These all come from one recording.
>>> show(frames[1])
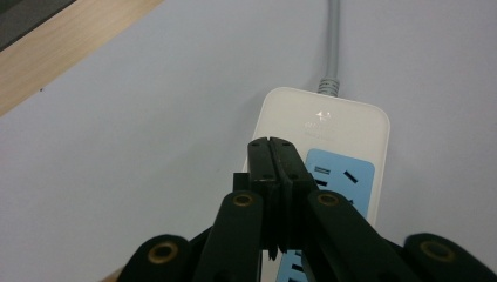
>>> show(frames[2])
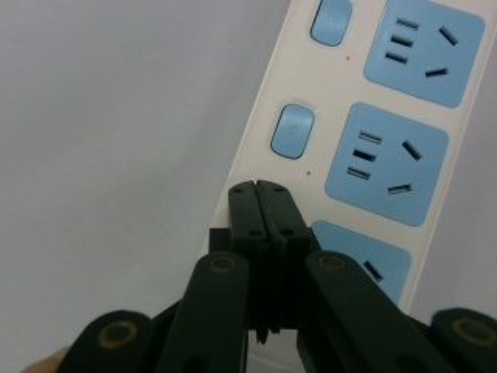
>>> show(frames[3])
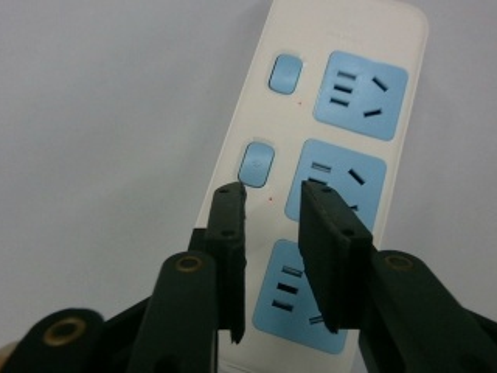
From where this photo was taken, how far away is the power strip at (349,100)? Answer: 14.1 cm
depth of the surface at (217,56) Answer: 17.8 cm
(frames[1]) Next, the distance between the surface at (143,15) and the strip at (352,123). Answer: 19.9 cm
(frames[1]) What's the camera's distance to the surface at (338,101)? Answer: 14.3 cm
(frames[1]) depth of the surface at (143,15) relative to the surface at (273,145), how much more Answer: 11.4 cm
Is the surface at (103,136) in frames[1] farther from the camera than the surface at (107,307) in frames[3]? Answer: Yep
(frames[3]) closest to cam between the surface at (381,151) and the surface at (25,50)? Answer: The surface at (381,151)
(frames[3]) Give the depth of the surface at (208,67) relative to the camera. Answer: 17.7 cm
